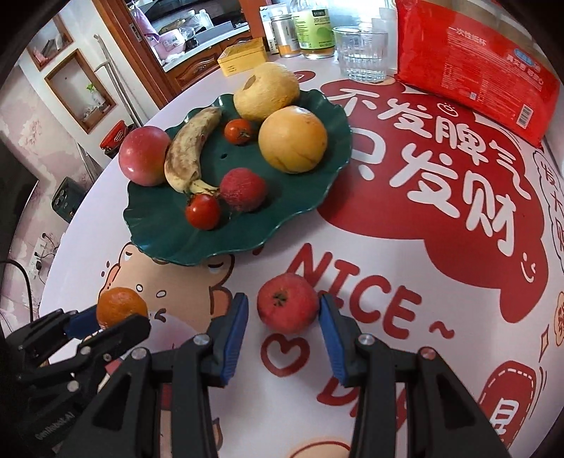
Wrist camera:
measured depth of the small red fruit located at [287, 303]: 10.6 centimetres.
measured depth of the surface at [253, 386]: 11.6 centimetres.
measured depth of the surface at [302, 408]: 10.3 centimetres.
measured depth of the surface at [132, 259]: 18.6 centimetres.
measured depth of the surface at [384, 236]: 13.9 centimetres.
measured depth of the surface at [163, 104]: 86.1 centimetres.
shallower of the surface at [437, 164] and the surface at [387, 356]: The surface at [387, 356].
